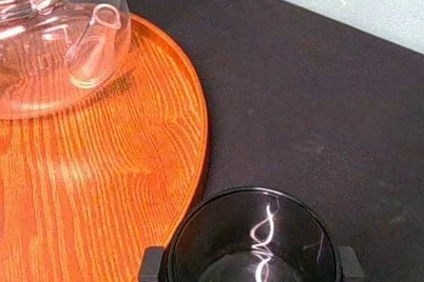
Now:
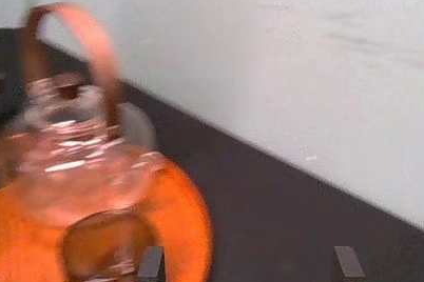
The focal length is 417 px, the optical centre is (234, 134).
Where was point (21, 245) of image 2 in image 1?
out of view
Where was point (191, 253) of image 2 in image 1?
[186, 140]
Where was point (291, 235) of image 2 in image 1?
[320, 107]
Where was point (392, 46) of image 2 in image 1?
out of view
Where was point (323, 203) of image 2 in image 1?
[361, 62]
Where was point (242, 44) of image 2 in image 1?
out of view
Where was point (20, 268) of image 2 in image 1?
out of view
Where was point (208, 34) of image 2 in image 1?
out of view
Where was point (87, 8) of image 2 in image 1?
out of view
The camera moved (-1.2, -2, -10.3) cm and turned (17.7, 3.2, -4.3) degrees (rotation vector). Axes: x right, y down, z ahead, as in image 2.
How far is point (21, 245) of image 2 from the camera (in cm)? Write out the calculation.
Match in image 1: out of view, so can't triangulate
Estimated depth ≈ 35.3 cm
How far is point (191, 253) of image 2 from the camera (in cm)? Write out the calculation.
Match in image 1: (186, 140)
Lens distortion: small
With the camera's turn undone = (186, 140) rotated by (-17.7, -3.2, 4.3) degrees = (153, 269)
Parallax in x = 153 − 191 = -38 px
Pixels from centre = 153 − 234 = -81 px
Depth = (focal length × move right − pixels from centre × move ahead) / parallax = (417 × (-1.2) − (-81) × (-10.3)) / (-38) = (-500.4 − 834.3) / (-38) = -1334.7 / (-38) = 35.1 cm
